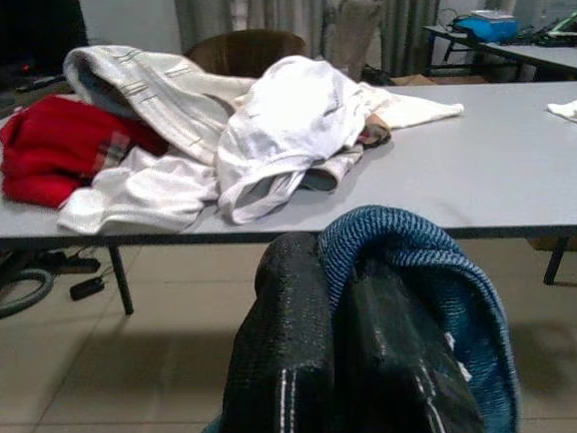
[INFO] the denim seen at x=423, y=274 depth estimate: 7.8 centimeters
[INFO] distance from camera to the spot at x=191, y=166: 45.8 centimeters
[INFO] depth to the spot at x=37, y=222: 40.0 centimeters
